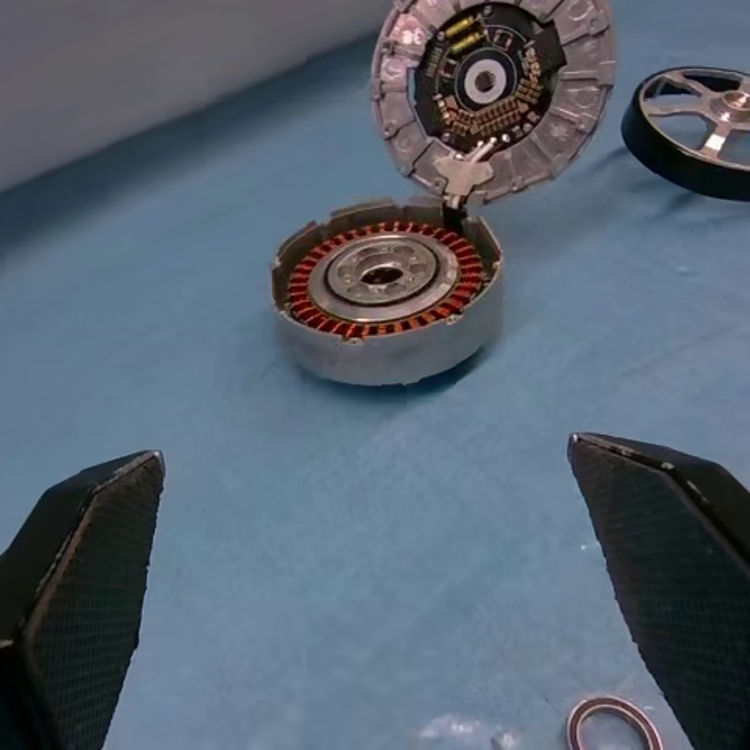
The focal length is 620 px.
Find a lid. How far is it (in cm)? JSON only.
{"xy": [491, 92], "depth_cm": 22.6}
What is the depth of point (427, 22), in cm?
22.2
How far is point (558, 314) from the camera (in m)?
0.235
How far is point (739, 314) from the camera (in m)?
0.220
